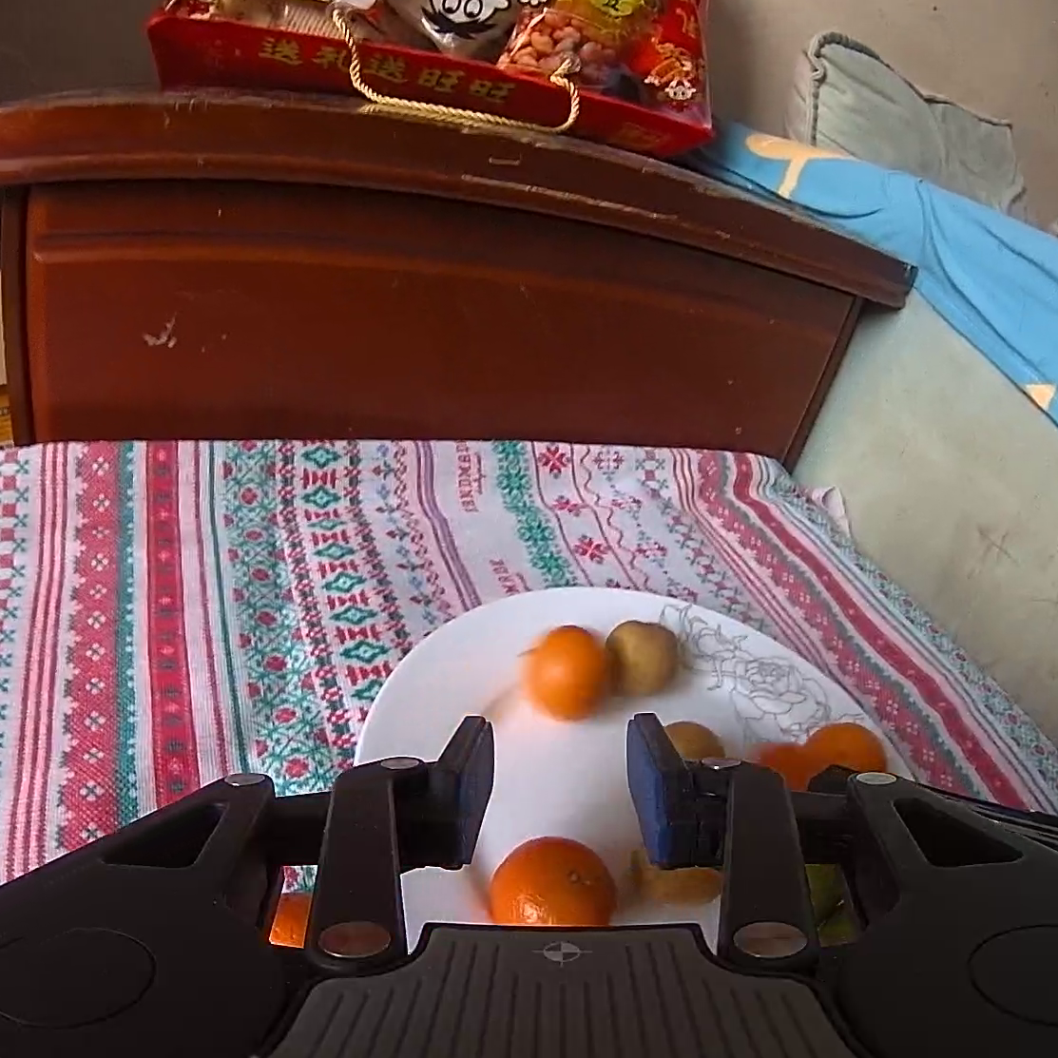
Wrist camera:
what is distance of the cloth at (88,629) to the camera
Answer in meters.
0.206

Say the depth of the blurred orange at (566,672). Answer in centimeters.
22.8

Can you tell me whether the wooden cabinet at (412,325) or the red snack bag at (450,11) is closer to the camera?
wooden cabinet

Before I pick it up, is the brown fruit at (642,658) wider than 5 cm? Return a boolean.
false

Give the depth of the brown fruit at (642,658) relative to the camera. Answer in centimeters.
24.4

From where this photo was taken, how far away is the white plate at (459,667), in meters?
0.232

